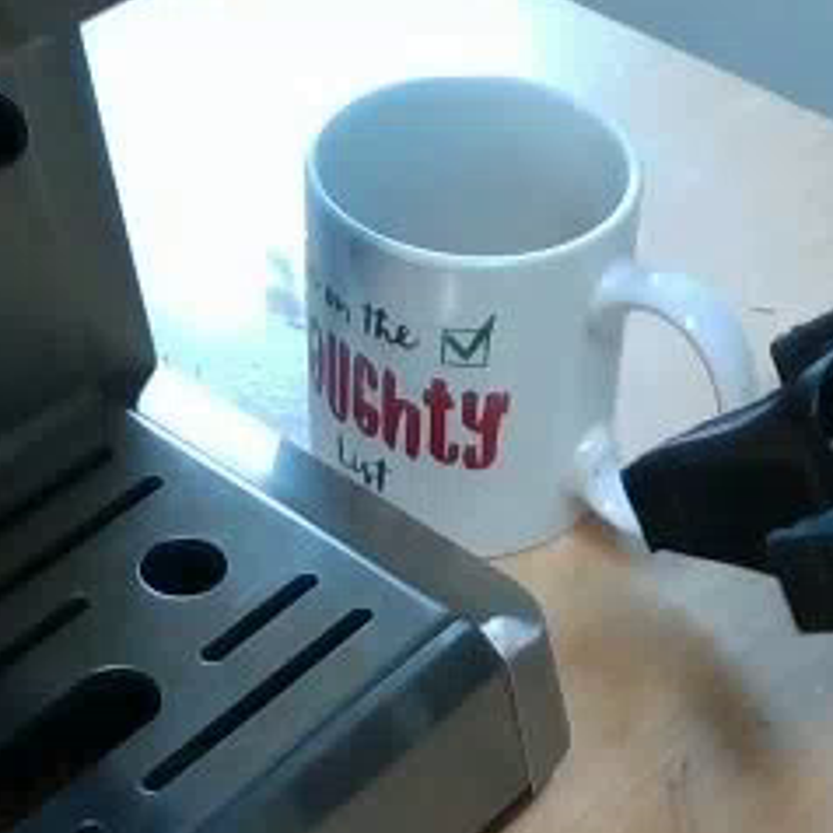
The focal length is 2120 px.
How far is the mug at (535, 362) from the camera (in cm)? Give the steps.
Actual span ≈ 11.4 cm
Edges: (535, 85), (535, 544)
Span in the image = 544 − 85 = 459 px
Distance from the camera = focal length × actual span ÷ span in the image = 2120 × 11.4 ÷ 459 = 52.7 cm
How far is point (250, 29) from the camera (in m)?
0.72
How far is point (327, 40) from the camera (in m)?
0.72
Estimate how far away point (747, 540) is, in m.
0.46
